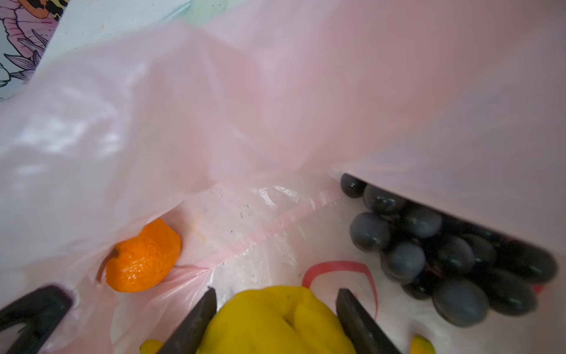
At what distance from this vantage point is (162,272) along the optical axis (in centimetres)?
15.6

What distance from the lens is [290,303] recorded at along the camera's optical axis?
0.086m

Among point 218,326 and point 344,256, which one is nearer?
point 218,326

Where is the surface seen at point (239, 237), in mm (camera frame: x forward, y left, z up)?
(155, 30, -38)

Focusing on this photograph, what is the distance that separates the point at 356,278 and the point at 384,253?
0.031 meters

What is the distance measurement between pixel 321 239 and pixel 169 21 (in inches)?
10.28

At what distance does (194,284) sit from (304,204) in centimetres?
10.6

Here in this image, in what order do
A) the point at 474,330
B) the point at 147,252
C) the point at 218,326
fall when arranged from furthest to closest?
1. the point at 147,252
2. the point at 474,330
3. the point at 218,326

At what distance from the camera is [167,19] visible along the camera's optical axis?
0.707ft

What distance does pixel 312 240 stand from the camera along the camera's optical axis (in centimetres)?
14.2

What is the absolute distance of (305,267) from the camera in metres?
0.140

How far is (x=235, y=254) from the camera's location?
15.4 cm

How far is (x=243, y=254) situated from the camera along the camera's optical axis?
0.152 meters

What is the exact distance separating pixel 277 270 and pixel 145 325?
0.407 feet

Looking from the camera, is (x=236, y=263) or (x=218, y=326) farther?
(x=236, y=263)

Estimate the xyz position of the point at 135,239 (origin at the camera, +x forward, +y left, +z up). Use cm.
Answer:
(15.8, 11.4, -4.0)

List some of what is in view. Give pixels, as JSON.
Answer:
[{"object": "grapes", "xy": [444, 254]}, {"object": "lemon", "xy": [276, 319]}]

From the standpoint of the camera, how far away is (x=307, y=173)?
0.155m
